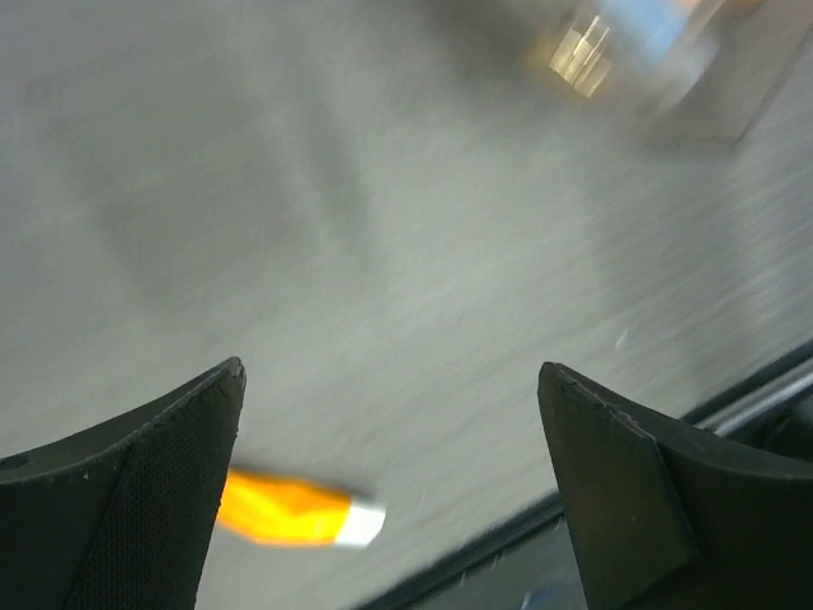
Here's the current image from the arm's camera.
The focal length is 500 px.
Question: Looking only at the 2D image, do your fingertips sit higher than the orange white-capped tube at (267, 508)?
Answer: Yes.

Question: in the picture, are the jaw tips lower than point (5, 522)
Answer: No.

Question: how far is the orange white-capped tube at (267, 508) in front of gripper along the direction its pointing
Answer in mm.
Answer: Approximately 22 mm.

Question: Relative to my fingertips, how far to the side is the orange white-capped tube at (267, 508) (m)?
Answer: 0.085 m left.

